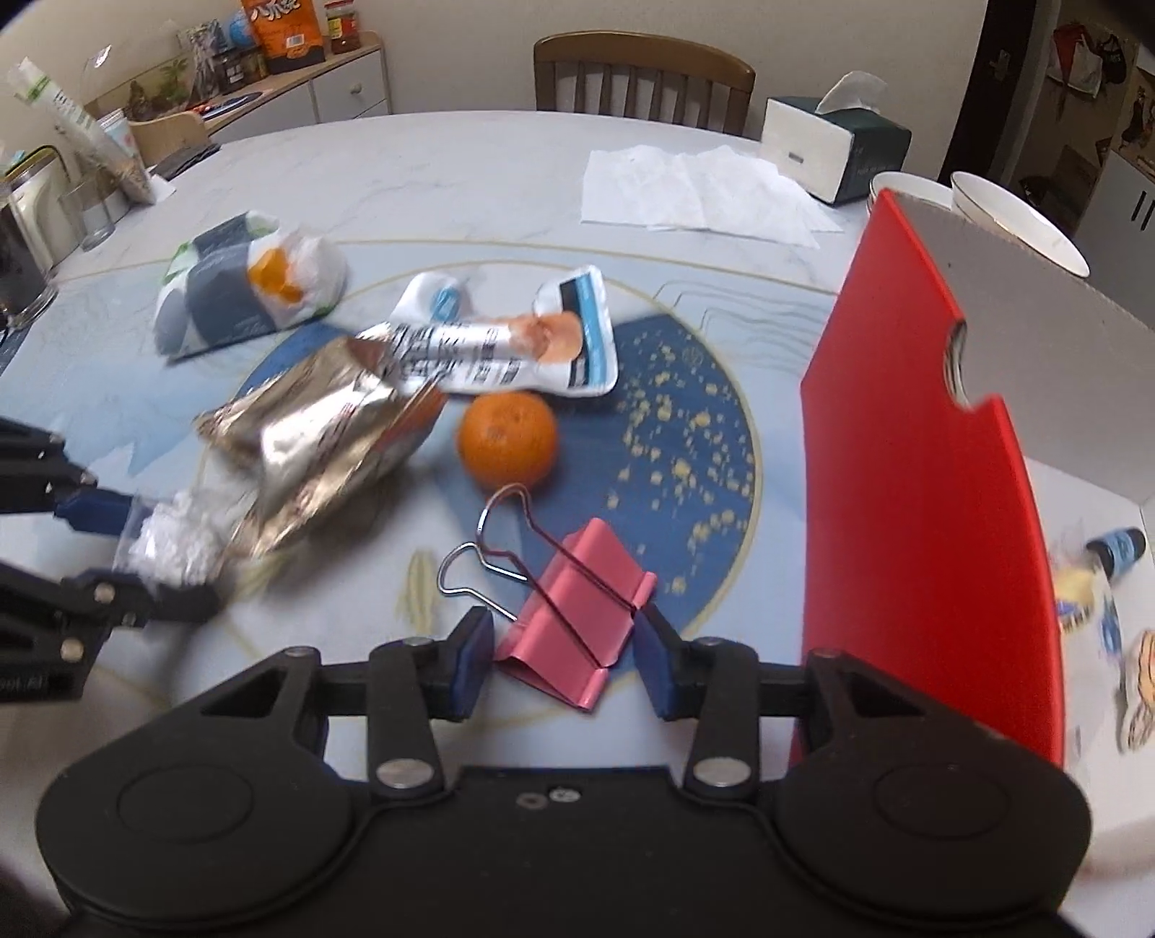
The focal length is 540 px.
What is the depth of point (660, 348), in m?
0.249
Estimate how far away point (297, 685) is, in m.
0.075
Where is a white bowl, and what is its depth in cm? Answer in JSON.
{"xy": [972, 206], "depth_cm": 21.6}
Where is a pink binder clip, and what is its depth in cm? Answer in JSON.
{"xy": [563, 643], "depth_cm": 14.5}
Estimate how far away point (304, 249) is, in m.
0.244
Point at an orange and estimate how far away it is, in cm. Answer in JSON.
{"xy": [507, 434], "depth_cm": 18.1}
